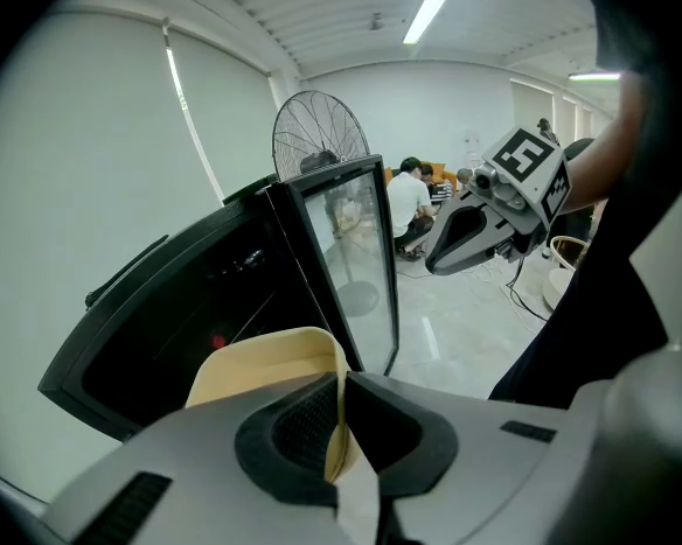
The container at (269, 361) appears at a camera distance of 15.3 centimeters.
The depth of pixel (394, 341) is 95.1 centimeters.
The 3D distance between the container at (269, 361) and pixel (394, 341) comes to 93.6 centimeters.
